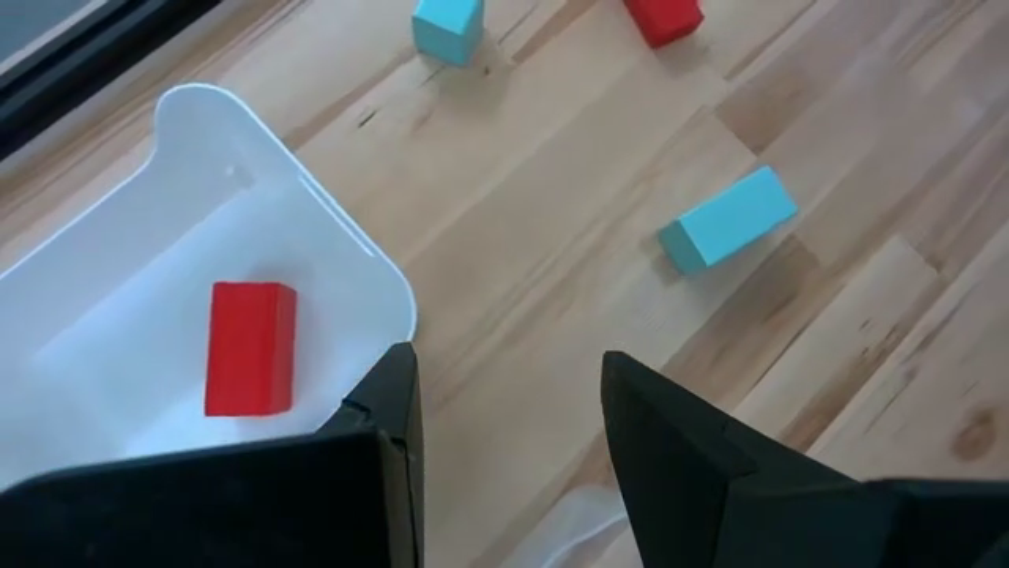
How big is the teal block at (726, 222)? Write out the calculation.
Physical size ≈ 6.6 cm
Endpoints: (671, 256), (784, 188)
Apparent size = √((784 − 671)² + (256 − 188)²) = 132 px
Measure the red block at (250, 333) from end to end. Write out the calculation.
Physical size ≈ 5.9 cm
Endpoints: (247, 415), (253, 283)
Apparent size = √((253 − 247)² + (415 − 283)²) = 132 px
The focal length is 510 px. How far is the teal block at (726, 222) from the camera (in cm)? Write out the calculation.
Distance from the camera = focal length × physical size ÷ apparent size = 510 × 6.6 ÷ 132 = 25.5 cm
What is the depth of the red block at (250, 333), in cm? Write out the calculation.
Distance from the camera = focal length × physical size ÷ apparent size = 510 × 5.9 ÷ 132 = 22.8 cm
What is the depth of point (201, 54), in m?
0.276
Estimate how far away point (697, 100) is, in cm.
29.7
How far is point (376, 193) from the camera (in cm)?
27.4
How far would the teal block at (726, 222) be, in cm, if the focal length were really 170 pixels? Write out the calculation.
Distance from the camera = focal length × physical size ÷ apparent size = 170 × 6.6 ÷ 132 = 8.5 cm
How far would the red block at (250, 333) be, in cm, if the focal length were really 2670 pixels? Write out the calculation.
Distance from the camera = focal length × physical size ÷ apparent size = 2670 × 5.9 ÷ 132 = 119.3 cm
